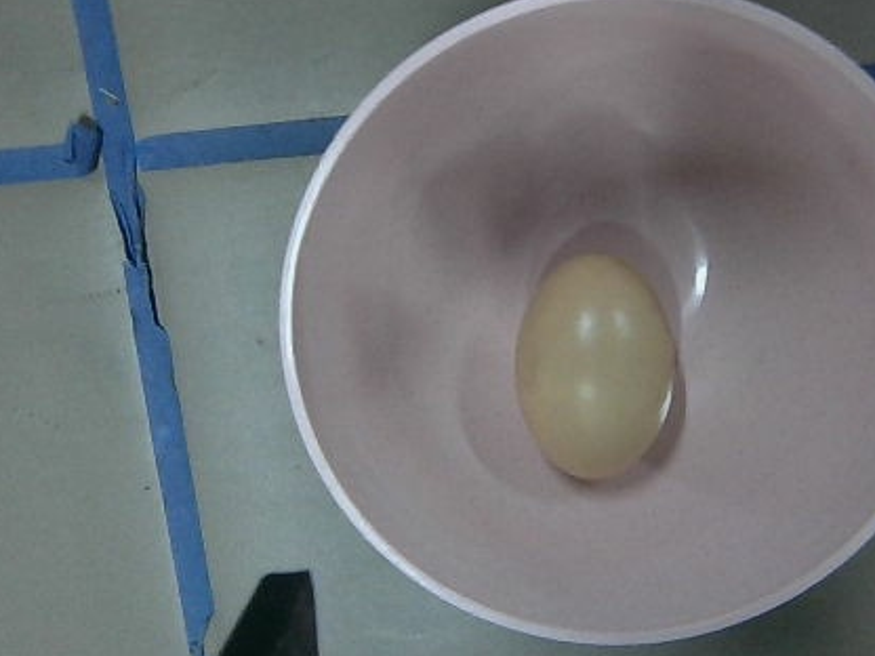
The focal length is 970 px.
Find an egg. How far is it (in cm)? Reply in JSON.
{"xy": [596, 343], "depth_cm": 24.8}
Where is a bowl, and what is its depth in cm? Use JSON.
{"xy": [672, 129], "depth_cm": 26.2}
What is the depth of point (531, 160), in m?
0.267
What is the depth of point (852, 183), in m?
0.236
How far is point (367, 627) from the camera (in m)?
0.301
